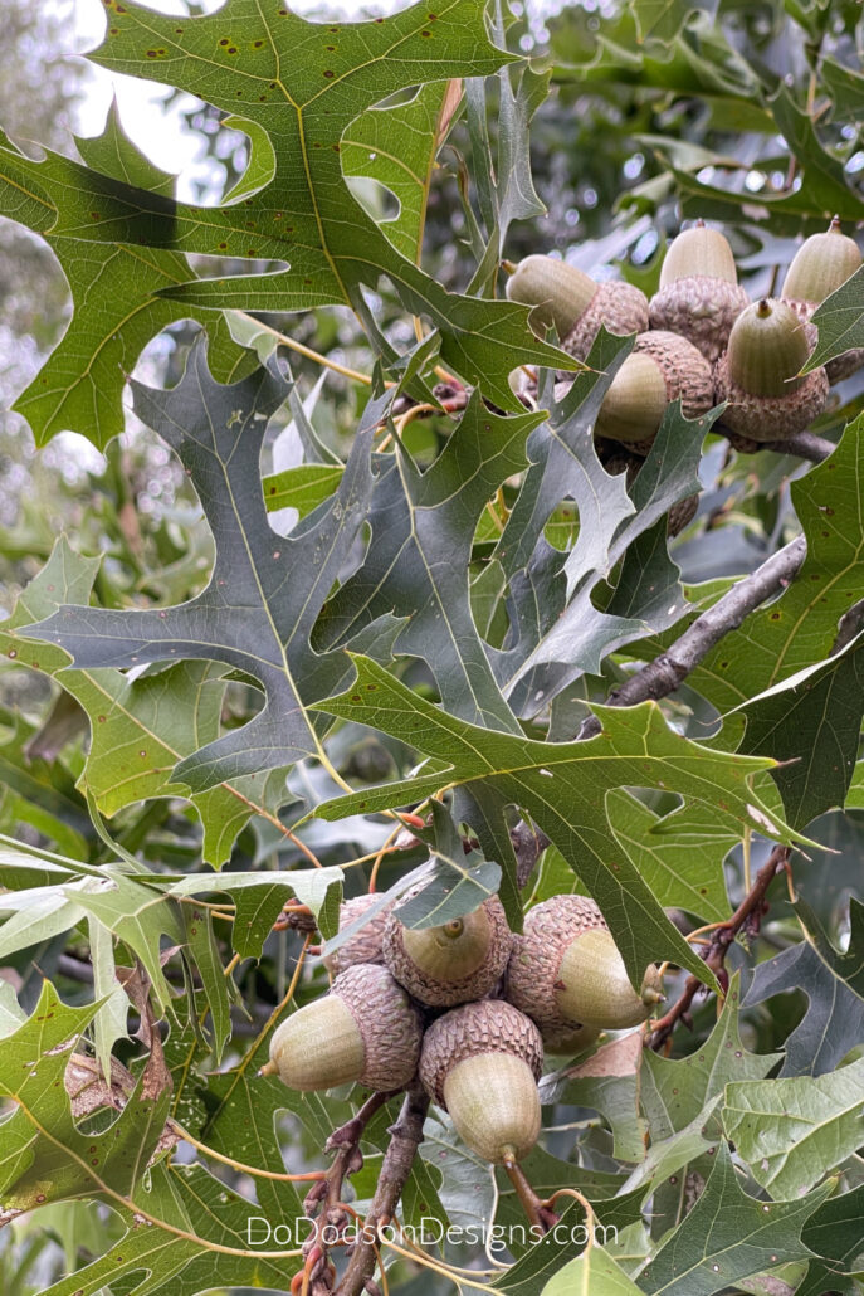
Query: Can you estimate how wide the acorn at x=486, y=1077 actually is? Roughly is fine.
Result: roughly 17 mm
Query: I'm curious how wide the brown twig at x=722, y=945 is. Roughly is fine.
Result: roughly 3 mm
Query: How far away from the viewer does the brown twig at x=722, y=945 sit? Roughly is fine.
Result: roughly 320 mm
